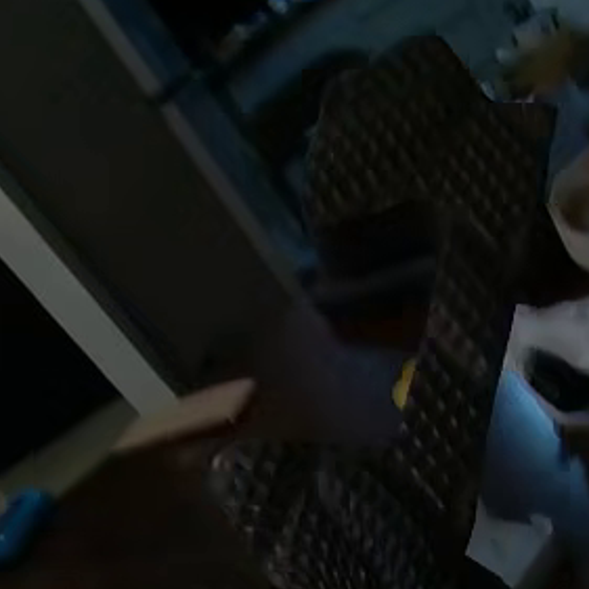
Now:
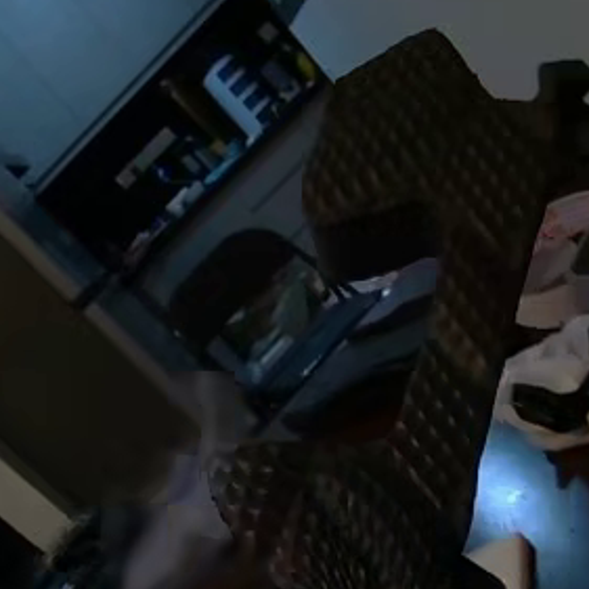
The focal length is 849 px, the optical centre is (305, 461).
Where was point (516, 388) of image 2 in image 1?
[534, 354]
